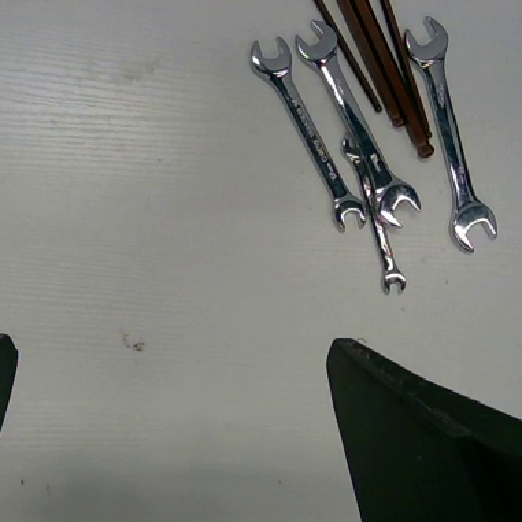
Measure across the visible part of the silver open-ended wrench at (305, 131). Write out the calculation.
Actual span: about 12.2 cm
Endpoints: (271, 58), (345, 215)
Span in the image = sqrt((345 - 271)^2 + (215 - 58)^2) = 174 px
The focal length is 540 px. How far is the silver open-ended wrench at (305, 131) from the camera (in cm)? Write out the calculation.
Distance from the camera = focal length * actual span / span in the image = 540 * 12.2 / 174 = 37.9 cm
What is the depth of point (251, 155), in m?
0.37
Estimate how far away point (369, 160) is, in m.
0.38
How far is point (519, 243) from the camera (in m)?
0.40
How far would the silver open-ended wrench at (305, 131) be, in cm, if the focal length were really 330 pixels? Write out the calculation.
Distance from the camera = focal length * actual span / span in the image = 330 * 12.2 / 174 = 23.1 cm
